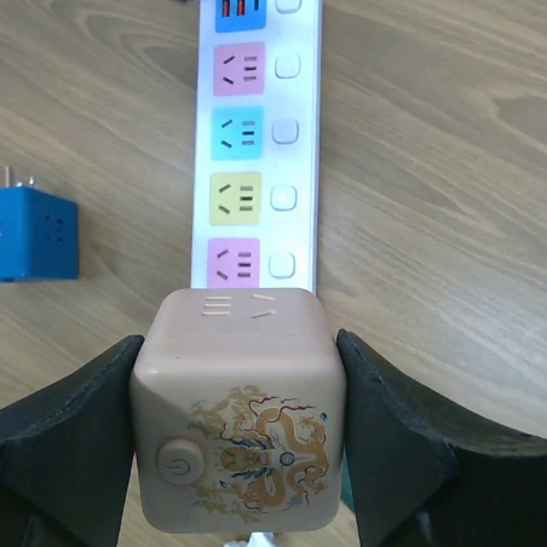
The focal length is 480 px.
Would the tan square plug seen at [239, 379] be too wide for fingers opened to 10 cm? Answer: no
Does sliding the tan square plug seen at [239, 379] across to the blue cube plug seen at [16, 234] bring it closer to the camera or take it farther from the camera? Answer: farther
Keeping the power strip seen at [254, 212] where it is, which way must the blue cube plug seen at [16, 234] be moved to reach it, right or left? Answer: right
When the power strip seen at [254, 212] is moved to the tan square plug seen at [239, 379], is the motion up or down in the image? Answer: down
